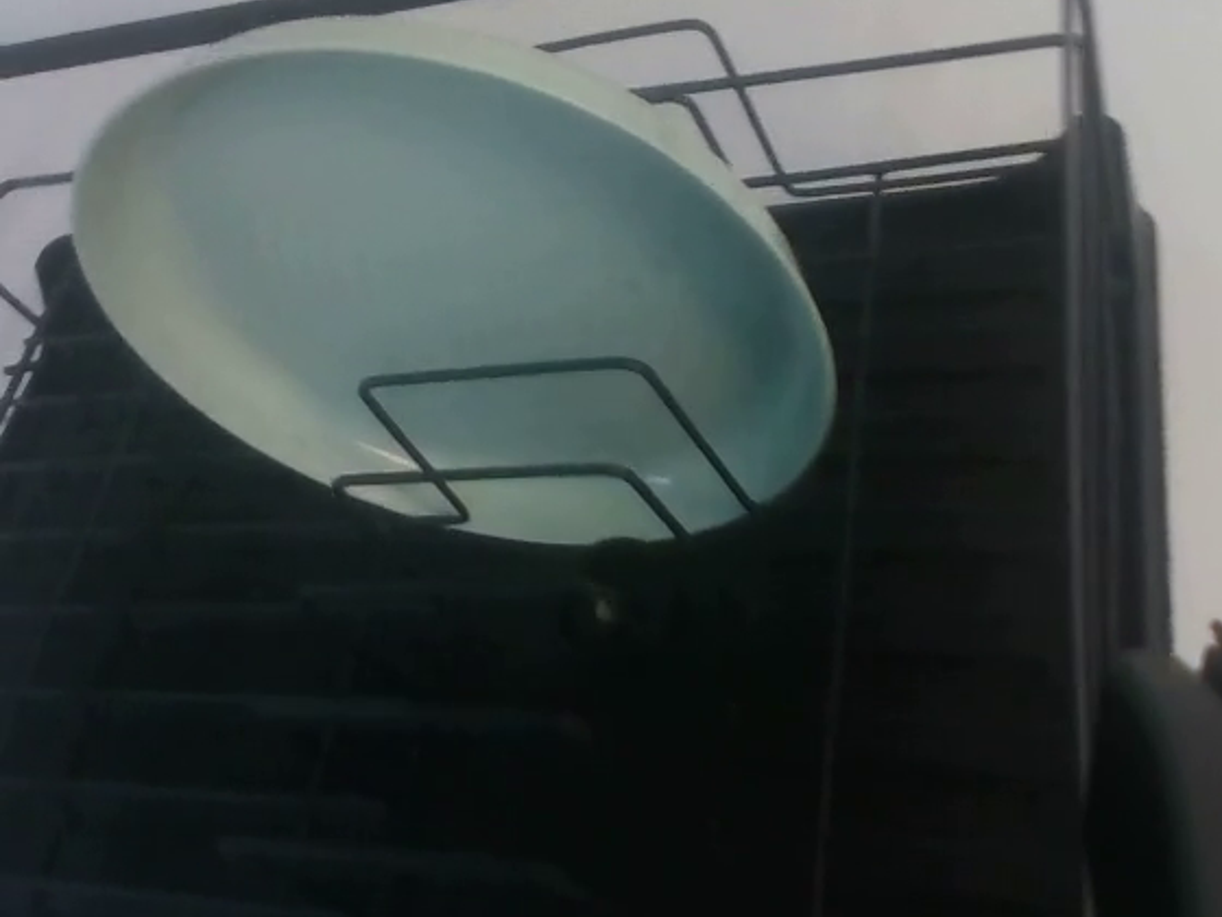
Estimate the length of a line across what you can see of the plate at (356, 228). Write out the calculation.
Actual size ≈ 18.1 cm
Edges: (77, 176), (831, 378)
Size in pixels = sqrt((831 - 77)^2 + (378 - 176)^2) = 781 px
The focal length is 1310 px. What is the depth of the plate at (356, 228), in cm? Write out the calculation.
Depth = focal length * actual size / size in pixels = 1310 * 18.1 / 781 = 30.4 cm
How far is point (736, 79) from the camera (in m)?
0.513
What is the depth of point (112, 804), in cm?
40.3
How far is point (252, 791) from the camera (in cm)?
38.9
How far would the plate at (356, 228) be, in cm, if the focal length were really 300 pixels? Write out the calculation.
Depth = focal length * actual size / size in pixels = 300 * 18.1 / 781 = 7.0 cm
